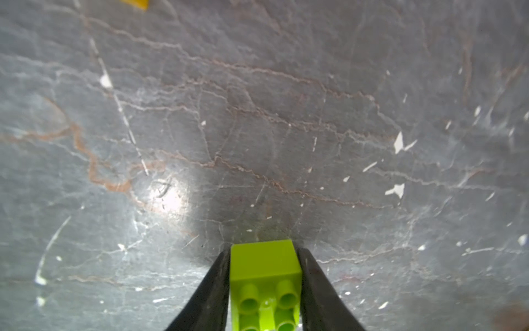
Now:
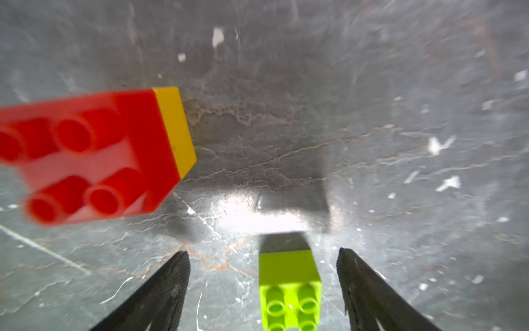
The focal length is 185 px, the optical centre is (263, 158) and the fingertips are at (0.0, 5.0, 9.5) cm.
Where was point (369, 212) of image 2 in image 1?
[318, 188]
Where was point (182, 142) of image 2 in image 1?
out of view
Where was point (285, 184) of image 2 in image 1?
[246, 109]
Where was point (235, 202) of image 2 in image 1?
[175, 100]
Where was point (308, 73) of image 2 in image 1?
out of view
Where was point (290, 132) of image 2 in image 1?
[277, 44]
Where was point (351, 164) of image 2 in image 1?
[323, 121]
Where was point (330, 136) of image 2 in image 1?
[315, 76]
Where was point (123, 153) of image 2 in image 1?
out of view
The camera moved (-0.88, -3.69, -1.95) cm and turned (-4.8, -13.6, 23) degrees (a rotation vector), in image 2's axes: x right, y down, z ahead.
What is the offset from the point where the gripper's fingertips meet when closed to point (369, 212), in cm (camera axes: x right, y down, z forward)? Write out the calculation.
In image 1: (318, 188)
Lens distortion: small
With the camera's turn undone = (318, 188) rotated by (4.8, 13.6, -23) degrees = (374, 139)
Parallax in y = 139 - 212 = -73 px
Pixels from centre = 139 - 158 = -19 px
Depth = (focal length * move down - pixels from centre * move ahead) / parallax = (185 * (-3.69) - (-19) * (-1.95)) / (-73) = (-682.65 - 37.05) / (-73) = -719.7 / (-73) = 9.9 cm
Right of the camera ~ 5.6 cm
Down from the camera ~ 2.7 cm
Offset = (right, down, depth) - fingertips = (5.6, 2.7, 9.9) - (0.0, 5.0, 9.5) = (5.6, -2.3, 0.4) cm
Would closing now pinch that exact spot? no
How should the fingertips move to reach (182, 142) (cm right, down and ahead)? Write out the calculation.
In image 1: out of view, so can't triangulate
Depth by eye ~ 7.5 cm
Right of the camera = (x - centre x) * depth / focal length = (182 - 263) * 7.5 / 185 = -3.3 cm
Down from the camera = (y - centre y) * depth / focal length = (142 - 158) * 7.5 / 185 = -0.6 cm
Offset = (right, down, depth) - fingertips = (-3.3, -0.6, 7.5) - (0.0, 5.0, 9.5) = (-3.3, -5.6, -2.0) cm
Would closing now pinch that exact spot? no
